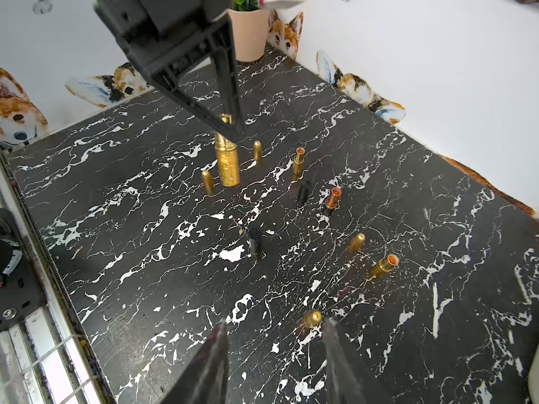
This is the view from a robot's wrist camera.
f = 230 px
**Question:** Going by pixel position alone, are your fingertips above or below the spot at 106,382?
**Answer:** above

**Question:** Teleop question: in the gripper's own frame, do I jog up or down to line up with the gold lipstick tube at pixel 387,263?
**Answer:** down

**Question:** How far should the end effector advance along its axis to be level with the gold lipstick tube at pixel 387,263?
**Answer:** ~0.204 metres

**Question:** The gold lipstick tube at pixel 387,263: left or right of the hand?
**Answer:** right

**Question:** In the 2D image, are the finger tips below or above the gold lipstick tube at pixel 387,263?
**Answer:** below

